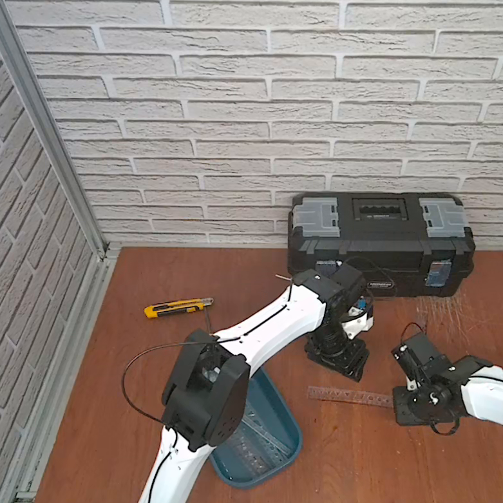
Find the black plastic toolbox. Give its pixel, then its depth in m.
(373, 243), 0.995 m
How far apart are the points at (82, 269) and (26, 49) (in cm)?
50.7
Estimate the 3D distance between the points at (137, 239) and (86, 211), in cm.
14.9
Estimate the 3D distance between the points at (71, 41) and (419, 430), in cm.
99.3
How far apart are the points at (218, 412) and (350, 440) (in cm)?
42.3
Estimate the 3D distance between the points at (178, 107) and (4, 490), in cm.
82.7
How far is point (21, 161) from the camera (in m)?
0.92
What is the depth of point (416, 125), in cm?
100.4
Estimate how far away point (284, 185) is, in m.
1.13
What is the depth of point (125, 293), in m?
1.14
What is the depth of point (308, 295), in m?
0.69
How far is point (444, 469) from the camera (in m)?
0.87
